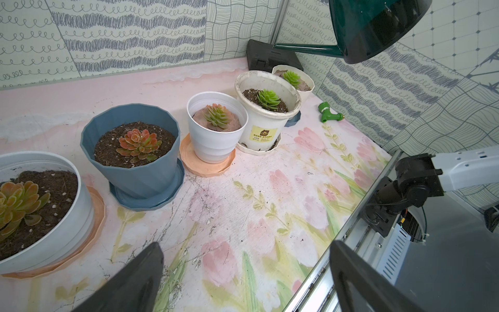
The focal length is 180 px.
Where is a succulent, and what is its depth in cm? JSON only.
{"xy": [139, 143], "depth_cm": 29.3}
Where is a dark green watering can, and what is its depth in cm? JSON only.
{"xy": [369, 23], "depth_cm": 34.2}
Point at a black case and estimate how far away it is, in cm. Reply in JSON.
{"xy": [266, 56], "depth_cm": 73.2}
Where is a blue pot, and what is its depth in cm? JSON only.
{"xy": [144, 181], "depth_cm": 27.7}
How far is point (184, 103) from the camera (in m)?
0.54
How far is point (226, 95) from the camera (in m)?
0.41
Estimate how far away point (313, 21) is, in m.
0.75
